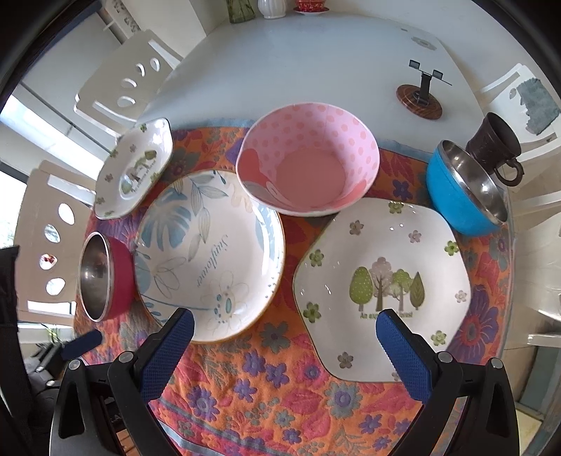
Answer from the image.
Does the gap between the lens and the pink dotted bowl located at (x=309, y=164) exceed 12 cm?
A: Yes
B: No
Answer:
A
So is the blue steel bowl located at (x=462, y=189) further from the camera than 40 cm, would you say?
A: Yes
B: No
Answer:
B
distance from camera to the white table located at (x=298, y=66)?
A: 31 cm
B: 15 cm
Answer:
A
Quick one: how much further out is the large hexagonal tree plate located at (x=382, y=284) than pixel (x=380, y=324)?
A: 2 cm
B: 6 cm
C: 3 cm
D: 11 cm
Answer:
D
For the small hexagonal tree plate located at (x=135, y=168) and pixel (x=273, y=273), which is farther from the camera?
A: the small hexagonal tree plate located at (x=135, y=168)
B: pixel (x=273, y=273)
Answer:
A
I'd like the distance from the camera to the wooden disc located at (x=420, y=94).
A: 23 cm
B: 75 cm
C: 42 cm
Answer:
A
